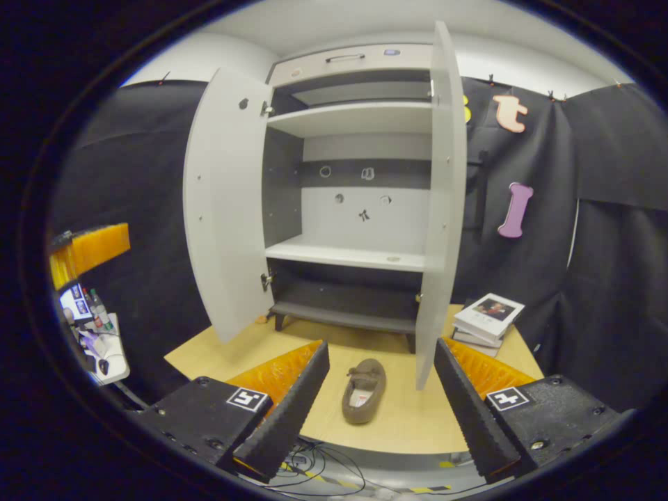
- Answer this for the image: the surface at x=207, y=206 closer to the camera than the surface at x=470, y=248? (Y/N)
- Y
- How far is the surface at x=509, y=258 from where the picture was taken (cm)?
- Looks like 86.3 cm.
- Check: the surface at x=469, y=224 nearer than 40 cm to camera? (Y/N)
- N
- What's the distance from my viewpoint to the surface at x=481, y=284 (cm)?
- About 96.3 cm from the camera.
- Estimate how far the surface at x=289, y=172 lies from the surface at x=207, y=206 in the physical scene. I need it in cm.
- approx 39.8 cm
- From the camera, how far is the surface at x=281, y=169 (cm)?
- Approximately 69.6 cm.
